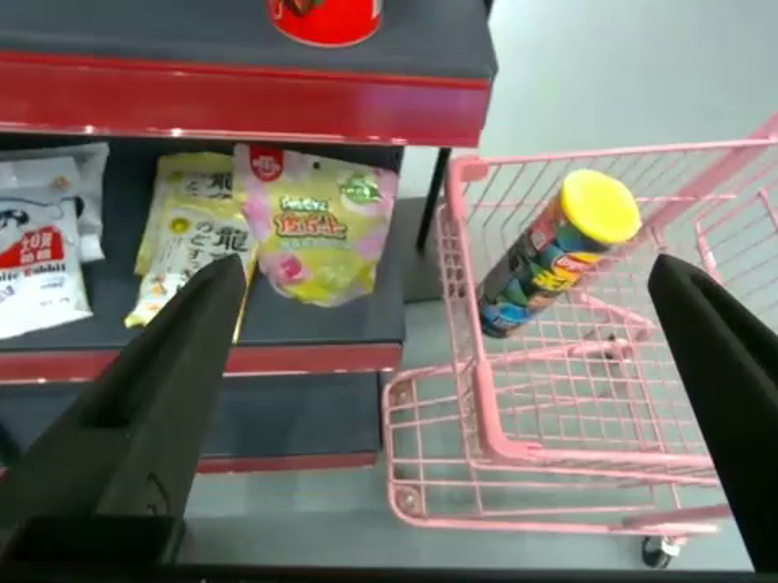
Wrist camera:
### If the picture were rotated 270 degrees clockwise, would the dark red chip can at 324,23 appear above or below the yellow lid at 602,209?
Below.

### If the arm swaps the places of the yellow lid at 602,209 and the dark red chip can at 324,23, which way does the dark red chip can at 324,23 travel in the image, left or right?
Right.

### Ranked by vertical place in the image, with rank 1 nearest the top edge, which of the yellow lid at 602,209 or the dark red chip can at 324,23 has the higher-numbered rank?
The yellow lid.

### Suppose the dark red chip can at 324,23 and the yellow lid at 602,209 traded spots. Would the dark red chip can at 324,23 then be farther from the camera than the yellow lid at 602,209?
Yes.

